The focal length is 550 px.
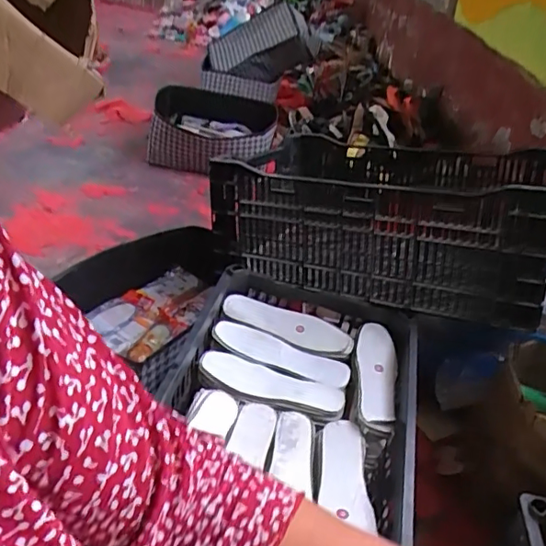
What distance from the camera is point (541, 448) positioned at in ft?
2.625

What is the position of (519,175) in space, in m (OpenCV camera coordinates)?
(0.514, -0.204, 1.140)

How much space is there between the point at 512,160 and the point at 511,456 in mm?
603

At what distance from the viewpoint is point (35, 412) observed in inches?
8.45

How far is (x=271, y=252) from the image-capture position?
1.110 meters

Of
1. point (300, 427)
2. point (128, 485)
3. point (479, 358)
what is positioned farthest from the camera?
point (479, 358)

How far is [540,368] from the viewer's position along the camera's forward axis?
945 mm

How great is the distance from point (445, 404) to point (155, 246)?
0.746m

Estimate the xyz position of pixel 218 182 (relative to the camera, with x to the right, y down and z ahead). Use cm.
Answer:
(-10.6, -17.5, 105.7)

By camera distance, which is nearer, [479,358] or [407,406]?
[407,406]

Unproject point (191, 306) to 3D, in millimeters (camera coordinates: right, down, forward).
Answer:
(-189, 78, 1275)

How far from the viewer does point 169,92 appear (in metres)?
2.409

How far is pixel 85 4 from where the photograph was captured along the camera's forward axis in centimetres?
141.1

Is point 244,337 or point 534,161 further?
point 534,161

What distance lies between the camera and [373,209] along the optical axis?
36.57 inches

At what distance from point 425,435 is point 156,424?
0.919 metres

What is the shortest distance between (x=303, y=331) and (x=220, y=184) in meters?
0.342

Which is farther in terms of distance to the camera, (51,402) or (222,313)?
(222,313)

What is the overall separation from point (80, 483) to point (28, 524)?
0.038 m

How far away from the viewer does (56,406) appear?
0.222 m

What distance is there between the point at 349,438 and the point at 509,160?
27.45 inches

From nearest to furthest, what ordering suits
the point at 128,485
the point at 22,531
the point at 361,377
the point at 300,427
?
the point at 22,531 < the point at 128,485 < the point at 300,427 < the point at 361,377

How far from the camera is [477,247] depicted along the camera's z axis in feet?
2.787
